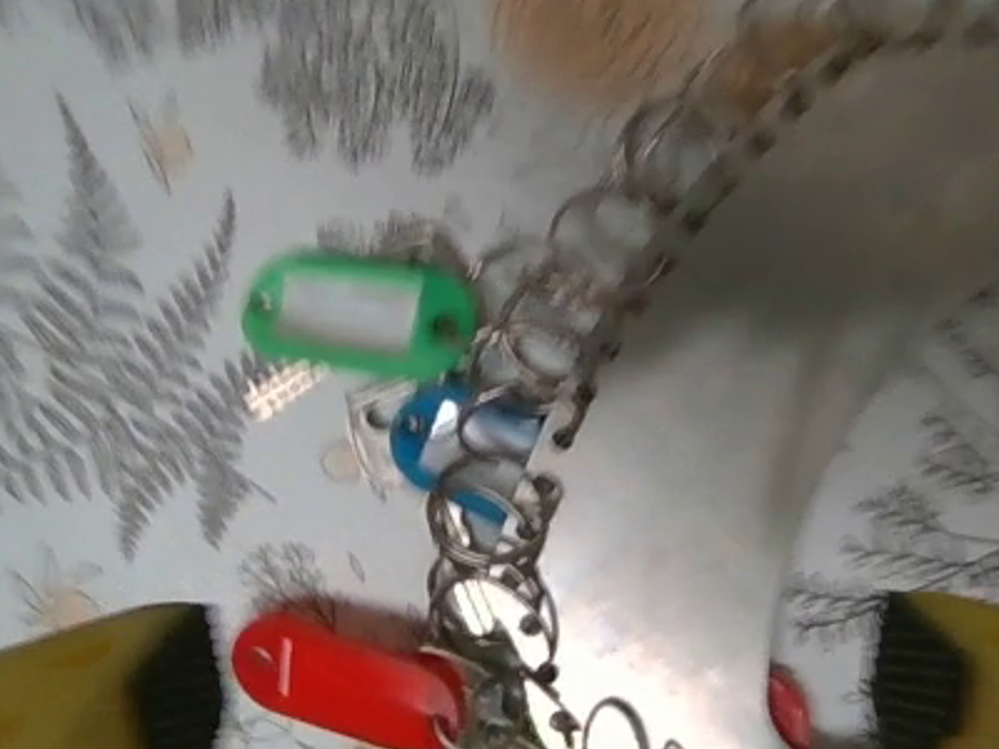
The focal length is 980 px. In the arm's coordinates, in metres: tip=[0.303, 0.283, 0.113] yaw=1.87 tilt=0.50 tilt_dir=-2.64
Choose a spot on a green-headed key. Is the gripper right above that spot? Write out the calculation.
Green-headed key: pixel (398, 320)
Spot straight below the gripper: (597, 477)
Error right in the picture: about -0.040 m
Error up in the picture: about 0.031 m
Picture right, in the arm's axes = (cos(yaw), sin(yaw)) = (cos(1.87), sin(1.87)) = (-0.295, 0.956)
Picture up, in the arm's axes = (-sin(yaw), cos(yaw)) = (-0.956, -0.295)
Move = error right * picture right + error up * picture up = -0.040 * (-0.295, 0.956) + 0.031 * (-0.956, -0.295) = (-0.018, -0.047) m
New position = tip + move = (0.303, 0.283) + (-0.018, -0.047) = (0.285, 0.236) m
Length of the move = sqrt((-0.018)^2 + (-0.047)^2) = 0.050 m
Lined up (within 0.02 m)? 0.050 >= 0.02, so no
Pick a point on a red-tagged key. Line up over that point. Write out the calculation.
Red-tagged key: pixel (370, 695)
Spot straight below the gripper: (597, 477)
Error right in the picture: about -0.045 m
Error up in the picture: about -0.041 m
Picture right, in the arm's axes = (cos(yaw), sin(yaw)) = (cos(1.87), sin(1.87)) = (-0.295, 0.956)
Picture up, in the arm's axes = (-sin(yaw), cos(yaw)) = (-0.956, -0.295)
Move = error right * picture right + error up * picture up = -0.045 * (-0.295, 0.956) + (-0.041) * (-0.956, -0.295) = (0.052, -0.031) m
New position = tip + move = (0.303, 0.283) + (0.052, -0.031) = (0.355, 0.252) m
Length of the move = sqrt(0.052^2 + (-0.031)^2) = 0.061 m
Lined up to begin with (within 0.02 m)? 0.061 >= 0.02, so no
